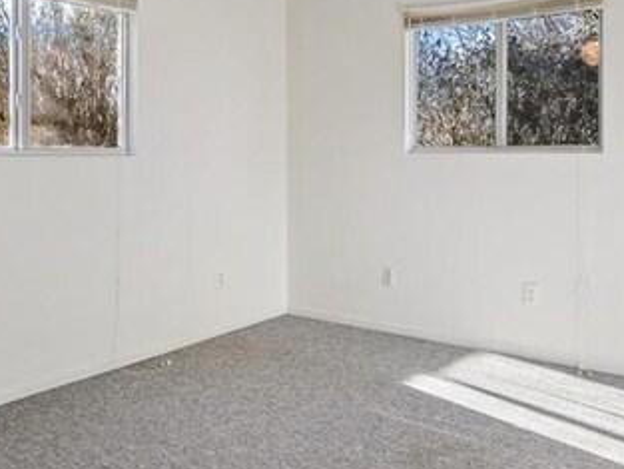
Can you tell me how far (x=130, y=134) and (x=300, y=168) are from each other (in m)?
1.38

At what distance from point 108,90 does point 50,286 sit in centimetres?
106

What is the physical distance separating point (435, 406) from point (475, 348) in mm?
996

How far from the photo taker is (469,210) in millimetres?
4133

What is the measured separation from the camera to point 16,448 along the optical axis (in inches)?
111

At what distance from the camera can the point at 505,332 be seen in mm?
4054

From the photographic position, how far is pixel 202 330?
14.3ft

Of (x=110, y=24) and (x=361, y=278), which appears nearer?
(x=110, y=24)

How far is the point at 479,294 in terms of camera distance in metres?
4.14

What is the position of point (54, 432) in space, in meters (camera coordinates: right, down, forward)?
(-1.05, 0.80, 2.98)

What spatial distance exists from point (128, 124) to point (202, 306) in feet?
3.96

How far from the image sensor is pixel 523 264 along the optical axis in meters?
3.95

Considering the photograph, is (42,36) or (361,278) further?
(361,278)

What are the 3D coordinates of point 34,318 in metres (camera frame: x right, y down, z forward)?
(-1.33, 0.39, 3.45)

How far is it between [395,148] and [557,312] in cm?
137

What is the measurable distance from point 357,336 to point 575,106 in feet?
6.16

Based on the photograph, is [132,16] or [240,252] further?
[240,252]

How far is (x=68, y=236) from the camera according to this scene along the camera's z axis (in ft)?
11.6

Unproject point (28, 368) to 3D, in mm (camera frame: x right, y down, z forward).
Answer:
(-1344, 626, 3437)

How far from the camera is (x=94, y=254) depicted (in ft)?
12.1

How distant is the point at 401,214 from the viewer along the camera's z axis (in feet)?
14.5
